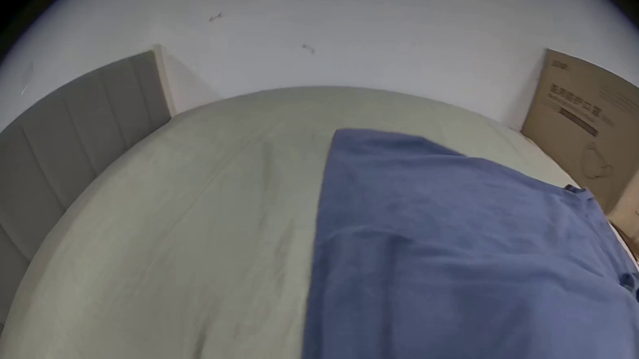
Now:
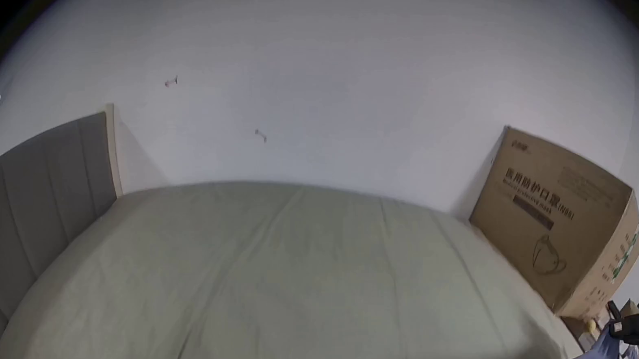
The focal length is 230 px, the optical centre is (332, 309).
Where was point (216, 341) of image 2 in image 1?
[277, 141]
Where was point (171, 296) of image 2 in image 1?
[237, 132]
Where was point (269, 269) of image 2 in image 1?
[325, 115]
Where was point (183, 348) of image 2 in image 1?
[247, 147]
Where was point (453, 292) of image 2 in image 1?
[498, 150]
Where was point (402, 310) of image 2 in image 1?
[447, 141]
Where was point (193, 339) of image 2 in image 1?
[256, 143]
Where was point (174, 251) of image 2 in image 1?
[237, 118]
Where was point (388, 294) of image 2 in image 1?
[434, 133]
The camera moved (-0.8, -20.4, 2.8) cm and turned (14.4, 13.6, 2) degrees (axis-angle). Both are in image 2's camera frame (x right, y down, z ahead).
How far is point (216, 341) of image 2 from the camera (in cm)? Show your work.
In image 1: (277, 141)
Lens distortion: too large to triangulate
Depth ≈ 26.1 cm
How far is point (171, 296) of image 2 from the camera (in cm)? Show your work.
In image 1: (237, 132)
Lens distortion: too large to triangulate
Depth ≈ 29.4 cm
